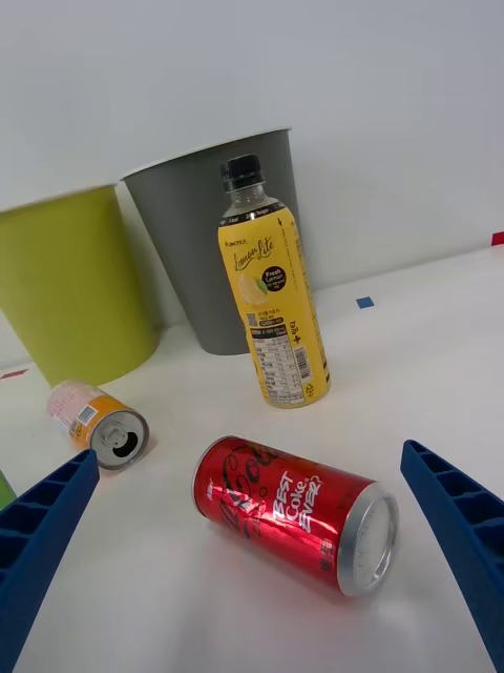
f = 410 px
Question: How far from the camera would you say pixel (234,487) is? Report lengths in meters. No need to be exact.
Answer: 0.22 meters

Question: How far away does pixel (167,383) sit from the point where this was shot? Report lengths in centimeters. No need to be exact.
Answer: 48 centimeters

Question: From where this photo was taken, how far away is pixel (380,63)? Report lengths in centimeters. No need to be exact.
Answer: 53 centimeters

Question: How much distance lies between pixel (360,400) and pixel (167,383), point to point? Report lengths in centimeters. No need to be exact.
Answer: 23 centimeters

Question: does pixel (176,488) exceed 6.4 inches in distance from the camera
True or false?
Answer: True

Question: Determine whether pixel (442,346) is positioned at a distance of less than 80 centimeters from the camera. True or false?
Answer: True

